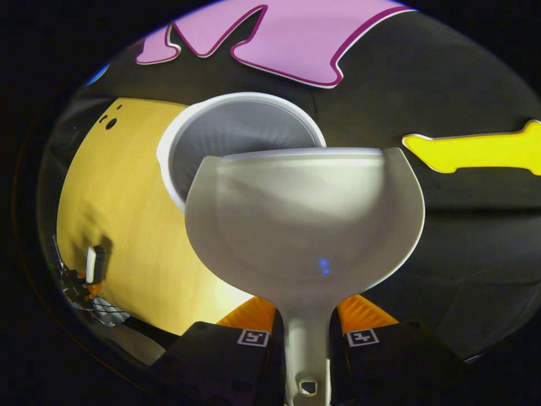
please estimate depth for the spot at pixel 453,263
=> 335 mm
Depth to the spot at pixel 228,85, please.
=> 258 mm
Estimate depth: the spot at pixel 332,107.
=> 239 mm
